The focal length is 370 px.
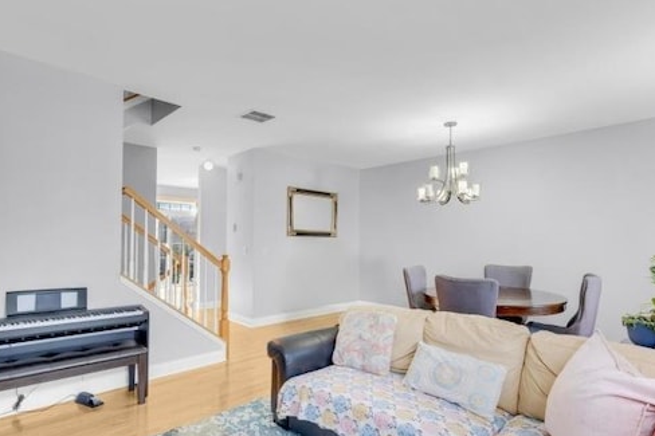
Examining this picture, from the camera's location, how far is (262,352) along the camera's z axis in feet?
13.2

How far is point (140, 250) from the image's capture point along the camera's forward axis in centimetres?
479

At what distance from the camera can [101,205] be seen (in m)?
3.00

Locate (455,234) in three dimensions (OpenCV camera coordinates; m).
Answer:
(1.85, 0.25, 5.30)

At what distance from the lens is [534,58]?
2588 millimetres

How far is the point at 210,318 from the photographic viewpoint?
5.16 meters

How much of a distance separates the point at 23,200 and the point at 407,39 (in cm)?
287

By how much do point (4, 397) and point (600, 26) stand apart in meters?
4.54

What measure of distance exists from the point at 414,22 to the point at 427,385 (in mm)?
2058

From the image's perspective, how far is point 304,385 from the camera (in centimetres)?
213

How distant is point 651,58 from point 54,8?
3.78m

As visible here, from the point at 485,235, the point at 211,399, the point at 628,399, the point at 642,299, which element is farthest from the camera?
the point at 485,235

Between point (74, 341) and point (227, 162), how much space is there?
3631mm

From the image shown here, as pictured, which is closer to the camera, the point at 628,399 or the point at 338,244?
the point at 628,399

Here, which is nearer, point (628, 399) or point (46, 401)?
point (628, 399)

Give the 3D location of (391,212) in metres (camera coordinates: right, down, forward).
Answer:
(1.06, -0.07, 6.12)

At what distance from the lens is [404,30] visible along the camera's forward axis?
2.30 meters

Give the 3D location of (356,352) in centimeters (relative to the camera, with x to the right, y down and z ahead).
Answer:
(19, 86, 231)

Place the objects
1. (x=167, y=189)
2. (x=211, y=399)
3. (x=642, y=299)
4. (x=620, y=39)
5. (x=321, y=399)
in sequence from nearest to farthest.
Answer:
(x=321, y=399) → (x=620, y=39) → (x=211, y=399) → (x=642, y=299) → (x=167, y=189)

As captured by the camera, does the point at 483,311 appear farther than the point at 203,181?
No

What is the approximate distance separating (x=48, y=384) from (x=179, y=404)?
968 mm

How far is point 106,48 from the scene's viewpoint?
101 inches

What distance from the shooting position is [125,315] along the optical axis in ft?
9.34
